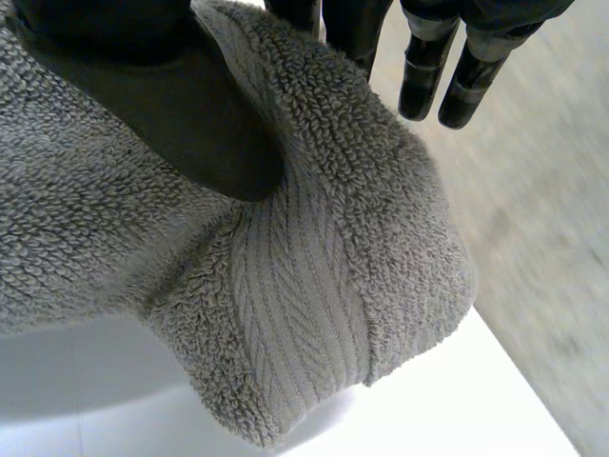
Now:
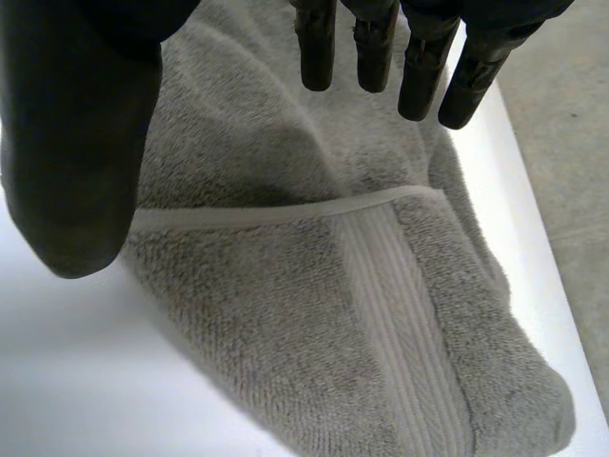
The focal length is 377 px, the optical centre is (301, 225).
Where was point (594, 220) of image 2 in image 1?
[465, 220]
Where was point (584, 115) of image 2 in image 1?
[418, 123]
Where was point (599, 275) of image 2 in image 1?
[490, 273]
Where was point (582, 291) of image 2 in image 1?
[484, 294]
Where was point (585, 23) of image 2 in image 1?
[386, 42]
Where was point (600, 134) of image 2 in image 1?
[438, 137]
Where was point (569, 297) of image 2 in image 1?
[475, 304]
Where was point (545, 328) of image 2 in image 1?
[466, 358]
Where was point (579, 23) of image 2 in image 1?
[381, 43]
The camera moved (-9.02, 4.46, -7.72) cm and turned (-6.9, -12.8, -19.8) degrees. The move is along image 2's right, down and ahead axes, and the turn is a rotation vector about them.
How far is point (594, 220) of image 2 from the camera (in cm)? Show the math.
Same point in image 1: (465, 220)
Lens distortion: small
Without the rotation = (465, 220) rotated by (6.9, 12.8, 19.8) degrees = (575, 251)
Disparity in y = 251 − 220 = 31 px
Pixels from centre = 251 − 225 = 26 px
Depth = (focal length × move down − pixels from centre × move ahead) ÷ disparity = (377 × 4.46 − 26 × (-7.72)) ÷ 31 = (1681.42 − (-200.72)) ÷ 31 = 1882.14 ÷ 31 = 60.7 cm
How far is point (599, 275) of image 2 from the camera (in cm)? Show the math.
Same point in image 1: (490, 273)
Lens distortion: small
Without the rotation = (490, 273) rotated by (6.9, 12.8, 19.8) degrees = (579, 316)
Disparity in y = 316 − 275 = 41 px
Pixels from centre = 316 − 225 = 91 px
Depth = (focal length × move down − pixels from centre × move ahead) ÷ disparity = (377 × 4.46 − 91 × (-7.72)) ÷ 41 = (1681.42 − (-702.52)) ÷ 41 = 2383.94 ÷ 41 = 58.1 cm
